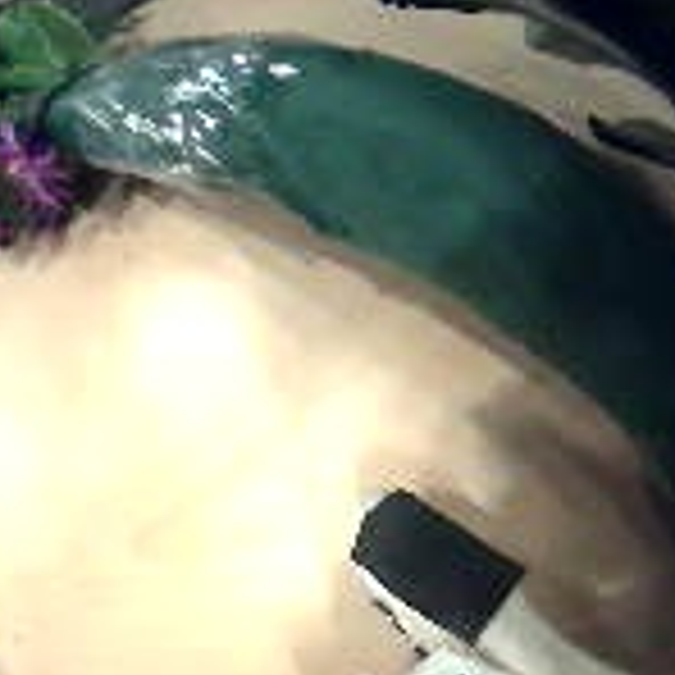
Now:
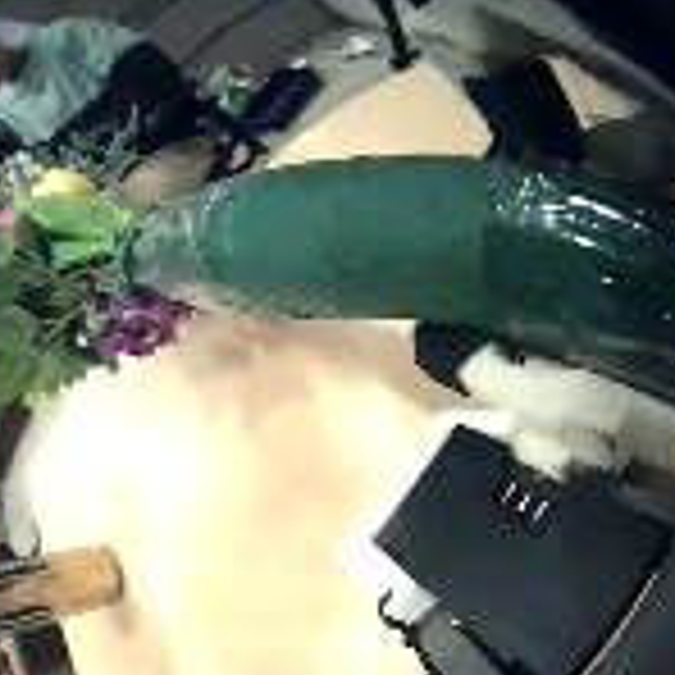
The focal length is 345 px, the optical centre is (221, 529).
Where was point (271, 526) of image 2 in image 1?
[82, 591]
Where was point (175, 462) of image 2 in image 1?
out of view
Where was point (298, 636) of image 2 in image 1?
out of view
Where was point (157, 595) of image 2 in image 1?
[3, 657]
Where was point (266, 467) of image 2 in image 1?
[61, 489]
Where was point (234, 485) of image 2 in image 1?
[33, 519]
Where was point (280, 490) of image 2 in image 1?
[82, 531]
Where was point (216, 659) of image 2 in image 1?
out of view
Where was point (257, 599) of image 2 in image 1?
out of view
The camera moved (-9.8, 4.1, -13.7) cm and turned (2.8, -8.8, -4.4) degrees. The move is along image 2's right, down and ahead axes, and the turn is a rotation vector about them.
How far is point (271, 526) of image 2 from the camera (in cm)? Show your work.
Same point in image 1: (82, 591)
Lens distortion: too large to triangulate
Depth: about 32.6 cm
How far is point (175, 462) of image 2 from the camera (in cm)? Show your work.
Same point in image 1: out of view, so can't triangulate
Depth: about 41.0 cm
